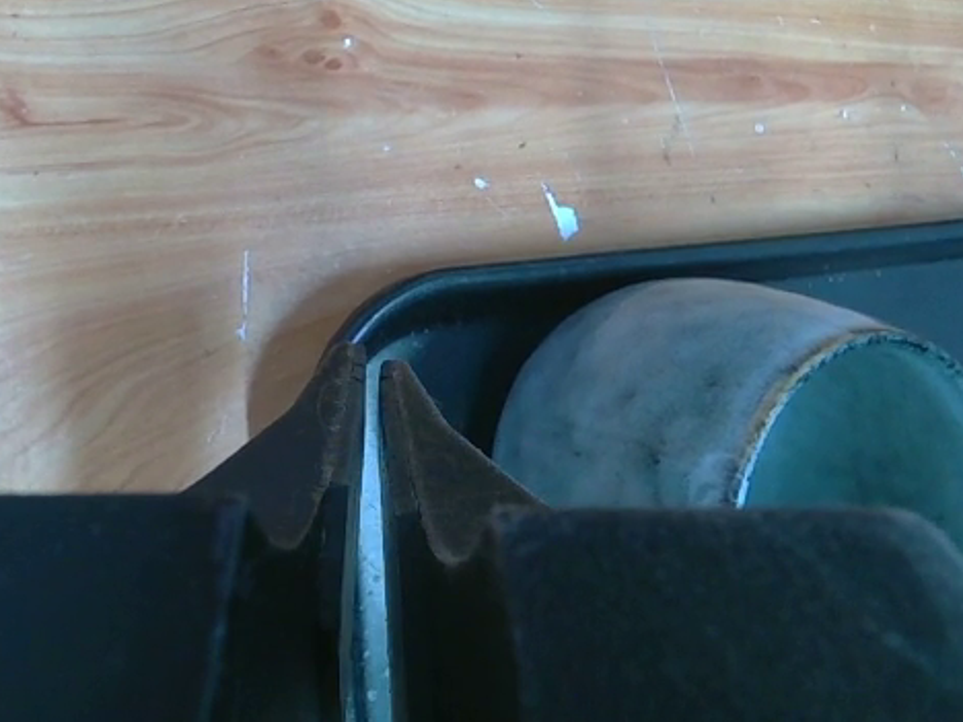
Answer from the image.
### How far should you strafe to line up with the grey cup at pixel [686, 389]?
right by 6.1 cm

